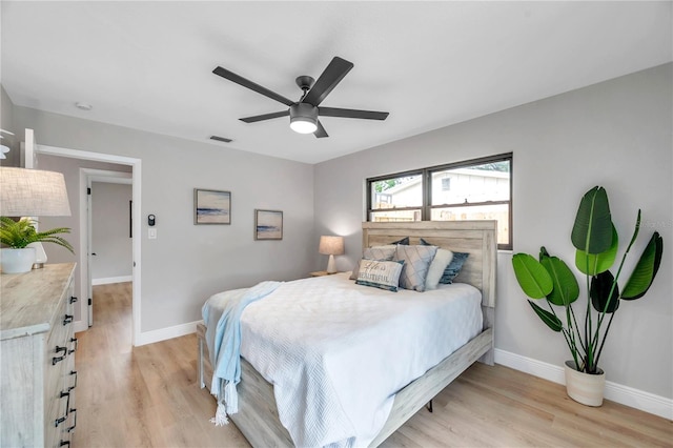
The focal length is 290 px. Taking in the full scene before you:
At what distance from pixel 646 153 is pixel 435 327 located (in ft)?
6.68

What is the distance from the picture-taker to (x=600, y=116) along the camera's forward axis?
2340 mm

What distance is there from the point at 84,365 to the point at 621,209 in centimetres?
494

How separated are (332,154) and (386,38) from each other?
9.03 ft

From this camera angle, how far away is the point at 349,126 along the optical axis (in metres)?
3.33

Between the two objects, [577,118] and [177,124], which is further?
[177,124]

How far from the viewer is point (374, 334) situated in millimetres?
1647

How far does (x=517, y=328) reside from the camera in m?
2.76

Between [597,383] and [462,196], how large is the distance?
6.38 feet

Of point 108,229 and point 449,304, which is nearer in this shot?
point 449,304

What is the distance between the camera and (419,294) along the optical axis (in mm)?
2467

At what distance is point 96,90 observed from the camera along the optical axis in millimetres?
2459

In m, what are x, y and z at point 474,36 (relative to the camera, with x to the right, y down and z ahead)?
(0.84, -1.15, 1.76)

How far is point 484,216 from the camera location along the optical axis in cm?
310

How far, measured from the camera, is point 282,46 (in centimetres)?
186

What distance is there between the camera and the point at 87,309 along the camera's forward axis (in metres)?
3.91

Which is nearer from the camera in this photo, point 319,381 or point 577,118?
point 319,381

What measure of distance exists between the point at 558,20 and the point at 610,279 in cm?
185

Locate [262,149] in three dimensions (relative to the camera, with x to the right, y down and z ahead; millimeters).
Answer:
(-1090, -1090, 4246)

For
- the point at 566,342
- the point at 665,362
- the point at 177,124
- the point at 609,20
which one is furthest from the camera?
the point at 177,124

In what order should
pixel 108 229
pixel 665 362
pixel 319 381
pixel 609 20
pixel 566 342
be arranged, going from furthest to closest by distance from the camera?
pixel 108 229 > pixel 566 342 > pixel 665 362 > pixel 609 20 > pixel 319 381

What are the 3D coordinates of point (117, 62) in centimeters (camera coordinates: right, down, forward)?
(-156, -115, 205)

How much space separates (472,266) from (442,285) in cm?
40
